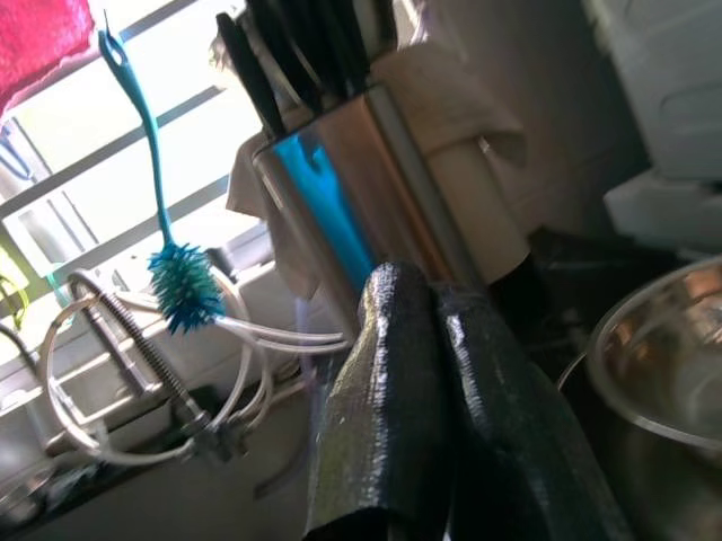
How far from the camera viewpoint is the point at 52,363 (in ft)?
1.838

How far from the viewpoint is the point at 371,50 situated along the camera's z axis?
1.052 feet

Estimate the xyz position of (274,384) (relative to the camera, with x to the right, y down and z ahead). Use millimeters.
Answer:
(-102, 146, 523)

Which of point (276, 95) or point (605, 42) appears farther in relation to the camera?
point (605, 42)

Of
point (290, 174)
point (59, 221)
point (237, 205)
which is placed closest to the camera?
point (290, 174)

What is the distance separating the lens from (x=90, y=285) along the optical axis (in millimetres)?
418

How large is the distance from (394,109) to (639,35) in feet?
0.777

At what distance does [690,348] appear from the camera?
217 mm

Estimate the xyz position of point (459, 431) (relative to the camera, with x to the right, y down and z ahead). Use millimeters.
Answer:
(13, 23, 60)

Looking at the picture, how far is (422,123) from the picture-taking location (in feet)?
1.120

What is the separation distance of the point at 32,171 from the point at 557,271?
0.689 m

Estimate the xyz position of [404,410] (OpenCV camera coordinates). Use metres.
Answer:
(0.006, 0.019, 0.057)

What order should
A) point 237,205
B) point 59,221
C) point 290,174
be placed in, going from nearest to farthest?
point 290,174
point 237,205
point 59,221

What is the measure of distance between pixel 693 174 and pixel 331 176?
31.9 cm

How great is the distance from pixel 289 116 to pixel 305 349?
0.842 ft

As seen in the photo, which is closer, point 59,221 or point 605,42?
point 605,42

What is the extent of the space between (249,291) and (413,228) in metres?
0.275

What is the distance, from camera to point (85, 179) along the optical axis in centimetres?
60.9

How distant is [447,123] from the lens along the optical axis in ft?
1.147

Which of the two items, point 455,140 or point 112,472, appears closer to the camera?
point 455,140

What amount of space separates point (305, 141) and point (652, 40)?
29.7 cm

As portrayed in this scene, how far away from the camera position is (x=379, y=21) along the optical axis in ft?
1.077

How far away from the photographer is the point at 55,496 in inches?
21.33
